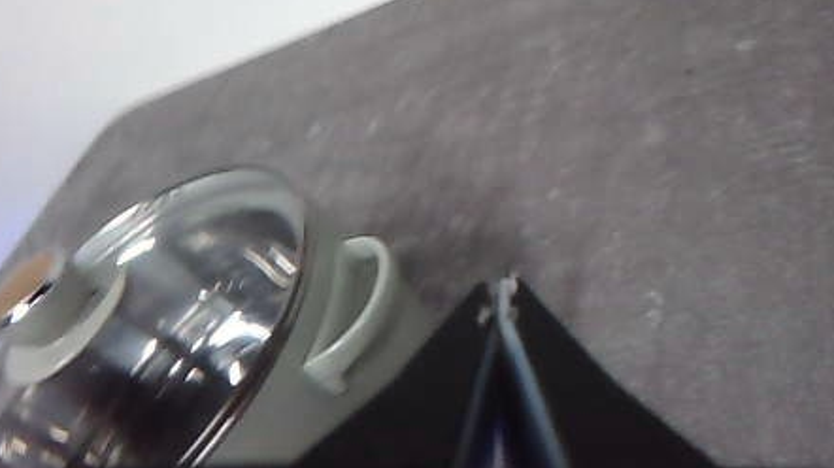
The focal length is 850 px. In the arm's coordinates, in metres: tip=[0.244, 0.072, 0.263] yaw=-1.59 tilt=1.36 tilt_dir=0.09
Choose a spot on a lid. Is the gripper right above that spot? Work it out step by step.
Lid: at (134, 340)
Going straight down, the gripper lands: below the picture
Offset right in the picture ≈ -0.321 m
Offset up in the picture ≈ 0.249 m
Picture right, in the arm's axes = (cos(yaw), sin(yaw)) = (cos(-1.59), sin(-1.59)) = (-0.019, -1.000)
Picture up, in the arm's axes = (-sin(yaw), cos(yaw)) = (1.000, -0.019)
Move = offset right × picture right + offset up × picture up = -0.321 × (-0.019, -1.000) + 0.249 × (1.000, -0.019) = (0.255, 0.316) m
New position = tip + move = (0.244, 0.072) + (0.255, 0.316) = (0.499, 0.388) m
Length of the move = √(0.255² + 0.316²) = 0.406 m
Lined up (within 0.02 m)? 0.406 ≥ 0.02, so no
